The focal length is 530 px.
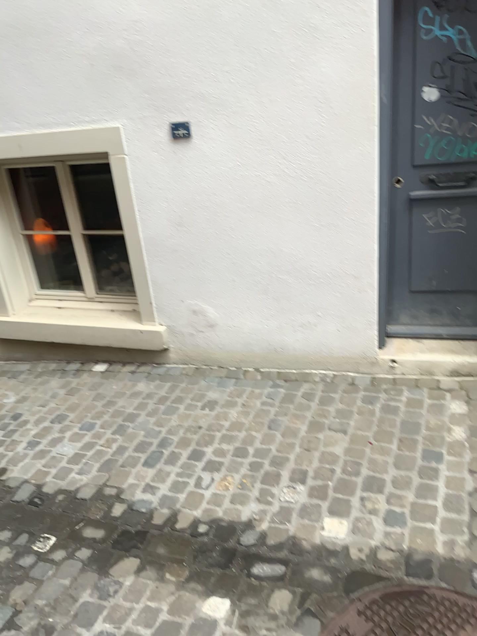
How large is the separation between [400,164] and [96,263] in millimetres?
2259

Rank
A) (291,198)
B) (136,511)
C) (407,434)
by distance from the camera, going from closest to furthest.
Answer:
1. (136,511)
2. (407,434)
3. (291,198)

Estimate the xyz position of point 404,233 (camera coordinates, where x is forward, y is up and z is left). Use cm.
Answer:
(276, 40, -87)

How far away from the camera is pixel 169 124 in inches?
107

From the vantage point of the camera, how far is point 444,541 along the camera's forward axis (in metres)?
1.93

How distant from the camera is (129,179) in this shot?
9.57 feet

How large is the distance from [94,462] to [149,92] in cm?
187

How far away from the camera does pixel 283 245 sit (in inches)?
109

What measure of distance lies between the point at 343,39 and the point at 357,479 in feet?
6.19

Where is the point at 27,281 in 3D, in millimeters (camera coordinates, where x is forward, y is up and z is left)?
(3777, 216, 1495)

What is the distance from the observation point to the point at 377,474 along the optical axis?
2273 millimetres

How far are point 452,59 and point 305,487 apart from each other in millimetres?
1996

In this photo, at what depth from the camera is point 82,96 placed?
9.26ft

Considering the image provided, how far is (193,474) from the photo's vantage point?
8.02 ft

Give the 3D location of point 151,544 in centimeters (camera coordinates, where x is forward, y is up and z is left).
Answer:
(212, -93, 34)

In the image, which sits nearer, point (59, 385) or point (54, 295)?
point (59, 385)

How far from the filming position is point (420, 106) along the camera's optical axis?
8.17ft

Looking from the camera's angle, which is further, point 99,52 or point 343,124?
point 99,52

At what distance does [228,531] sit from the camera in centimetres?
212

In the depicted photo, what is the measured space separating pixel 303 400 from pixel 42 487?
1365 mm

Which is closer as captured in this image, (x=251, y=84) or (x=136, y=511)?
(x=136, y=511)

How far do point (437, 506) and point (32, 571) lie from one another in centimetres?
159

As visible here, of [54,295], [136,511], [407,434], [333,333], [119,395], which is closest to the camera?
[136,511]
